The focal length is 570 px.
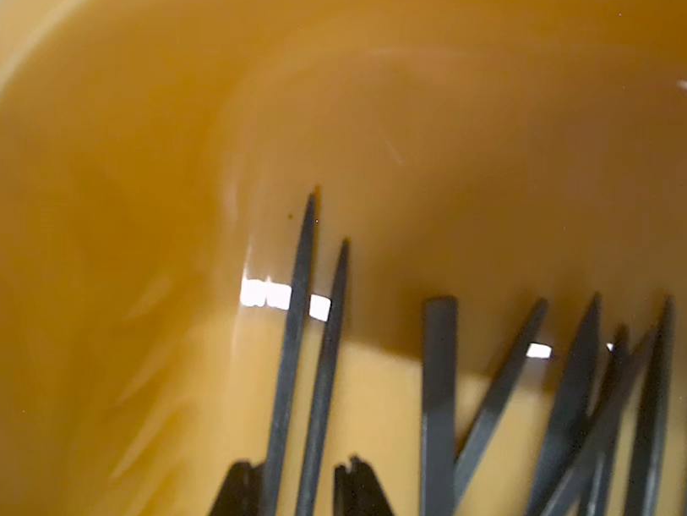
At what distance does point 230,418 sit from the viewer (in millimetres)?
134

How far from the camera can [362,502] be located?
0.289 ft

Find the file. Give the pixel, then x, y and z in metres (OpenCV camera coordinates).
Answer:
(317, 430), at (-0.006, 0.034, 0.130)

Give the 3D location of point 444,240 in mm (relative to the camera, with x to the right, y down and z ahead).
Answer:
(19, -4, 112)

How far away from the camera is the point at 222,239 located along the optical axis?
4.61 inches

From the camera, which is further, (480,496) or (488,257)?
(480,496)

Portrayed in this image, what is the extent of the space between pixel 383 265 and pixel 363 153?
22 mm

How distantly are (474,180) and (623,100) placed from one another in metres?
0.027

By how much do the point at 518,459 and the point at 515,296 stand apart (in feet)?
0.112

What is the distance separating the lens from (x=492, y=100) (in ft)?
0.328

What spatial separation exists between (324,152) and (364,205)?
12 mm

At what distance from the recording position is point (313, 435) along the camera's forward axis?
0.131 metres

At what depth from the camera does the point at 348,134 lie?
0.106 meters

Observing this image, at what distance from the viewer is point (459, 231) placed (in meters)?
0.110

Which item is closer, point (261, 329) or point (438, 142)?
point (438, 142)

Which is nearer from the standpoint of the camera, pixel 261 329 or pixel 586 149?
pixel 586 149

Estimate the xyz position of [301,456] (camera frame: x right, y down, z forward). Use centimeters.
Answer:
(-1.0, 4.0, 13.5)

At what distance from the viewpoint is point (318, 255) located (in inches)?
4.59
